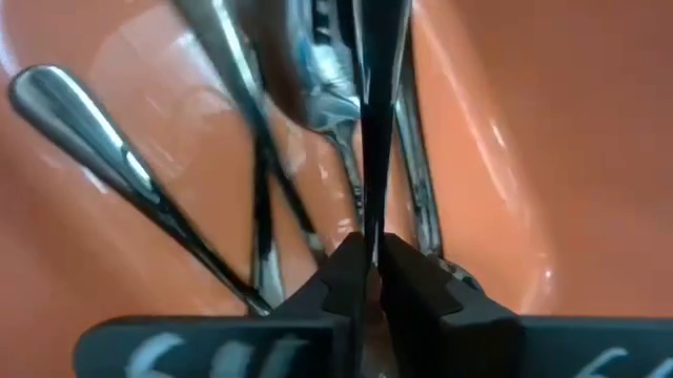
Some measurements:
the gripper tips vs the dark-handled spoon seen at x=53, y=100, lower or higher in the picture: Lower.
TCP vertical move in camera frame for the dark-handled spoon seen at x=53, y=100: Up.
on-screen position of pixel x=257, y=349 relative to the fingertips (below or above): Below.
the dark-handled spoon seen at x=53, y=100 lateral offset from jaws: Left 4.0 inches.
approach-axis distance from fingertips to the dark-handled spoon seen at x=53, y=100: 0.5 inches.
